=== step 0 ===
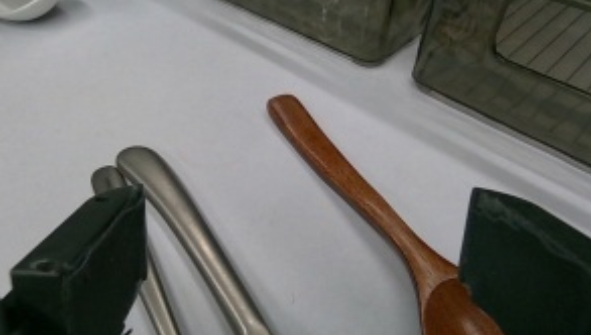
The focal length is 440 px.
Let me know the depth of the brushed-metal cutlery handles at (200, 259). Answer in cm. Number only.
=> 15.8
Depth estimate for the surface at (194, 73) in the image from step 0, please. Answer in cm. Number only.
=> 24.4
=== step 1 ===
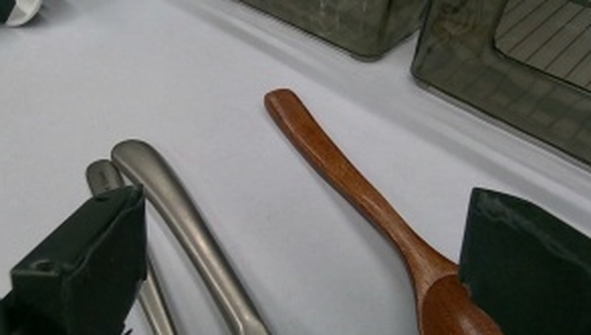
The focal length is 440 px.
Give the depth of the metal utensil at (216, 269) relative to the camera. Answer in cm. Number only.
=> 15.3
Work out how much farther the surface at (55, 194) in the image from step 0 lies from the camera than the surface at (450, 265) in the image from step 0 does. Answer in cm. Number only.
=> 3.3
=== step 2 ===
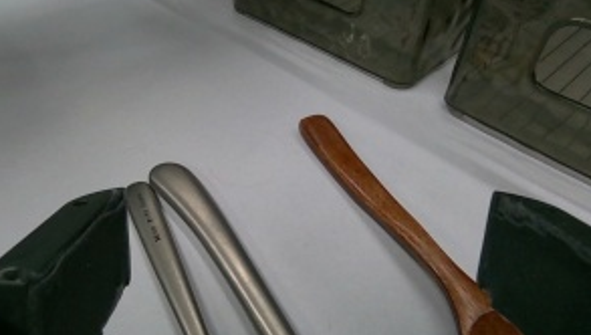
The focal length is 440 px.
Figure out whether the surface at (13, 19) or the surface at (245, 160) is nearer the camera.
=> surface at (245, 160)
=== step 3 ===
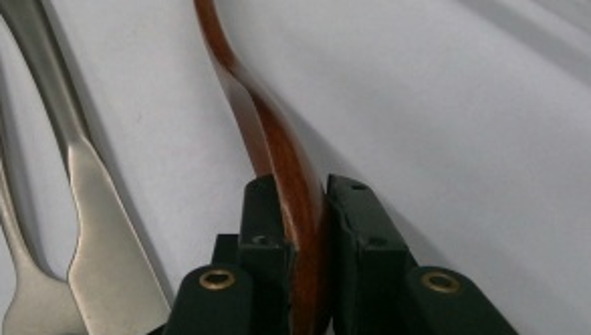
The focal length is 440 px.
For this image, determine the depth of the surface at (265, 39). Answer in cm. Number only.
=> 13.9
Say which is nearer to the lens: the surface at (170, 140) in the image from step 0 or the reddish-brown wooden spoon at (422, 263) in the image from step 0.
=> reddish-brown wooden spoon at (422, 263) in the image from step 0
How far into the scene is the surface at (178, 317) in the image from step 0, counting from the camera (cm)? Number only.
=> 14.4
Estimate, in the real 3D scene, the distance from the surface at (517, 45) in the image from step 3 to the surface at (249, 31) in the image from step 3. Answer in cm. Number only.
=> 8.0
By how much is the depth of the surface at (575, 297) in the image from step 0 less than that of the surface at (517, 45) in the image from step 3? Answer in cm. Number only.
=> 6.5
